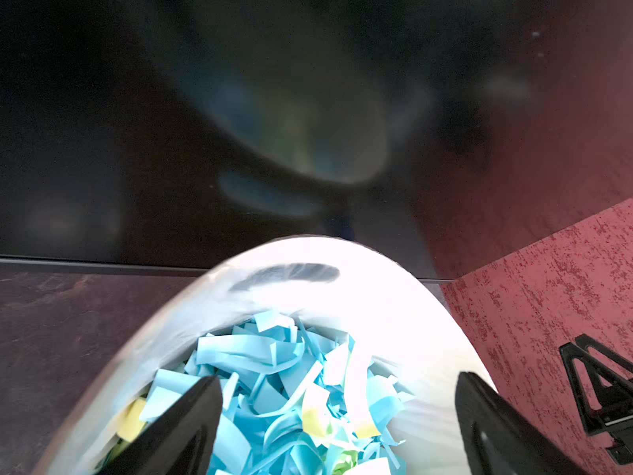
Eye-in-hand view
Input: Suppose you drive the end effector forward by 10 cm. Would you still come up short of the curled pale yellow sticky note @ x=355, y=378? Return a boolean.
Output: False
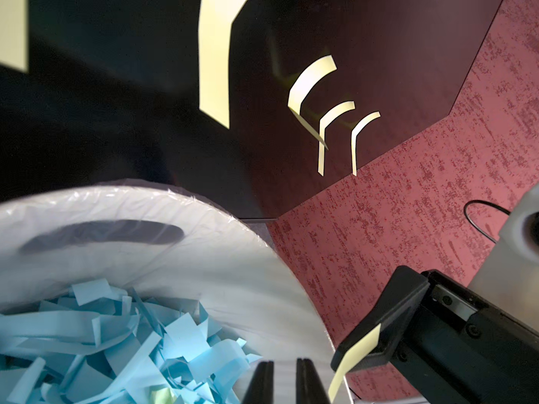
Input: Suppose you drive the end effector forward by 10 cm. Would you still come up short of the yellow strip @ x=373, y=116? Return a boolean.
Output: True
